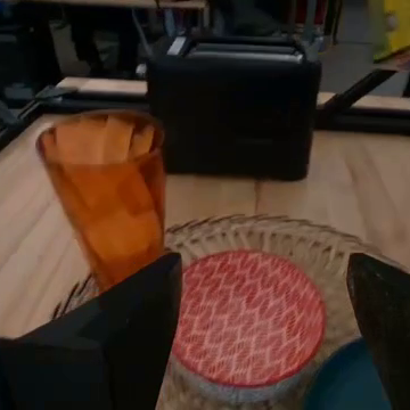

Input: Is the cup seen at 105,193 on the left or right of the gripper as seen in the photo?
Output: Left for the cup seen at 105,193.
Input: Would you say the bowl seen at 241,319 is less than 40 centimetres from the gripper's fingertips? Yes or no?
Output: yes
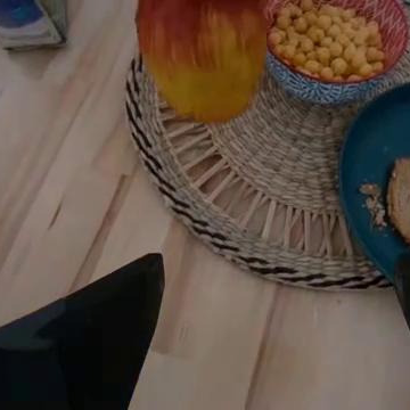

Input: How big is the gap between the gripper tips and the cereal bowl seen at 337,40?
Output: 24.7 centimetres, roughly.
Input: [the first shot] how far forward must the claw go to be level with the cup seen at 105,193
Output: Around 13.5 centimetres forward.
